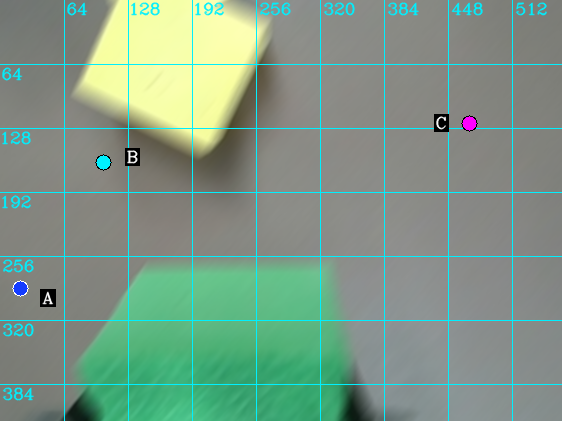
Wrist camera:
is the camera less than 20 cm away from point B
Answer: no
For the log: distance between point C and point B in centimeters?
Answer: 20.0 cm
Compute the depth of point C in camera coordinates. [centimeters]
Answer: 30.0 cm
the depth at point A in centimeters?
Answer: 31.0 cm
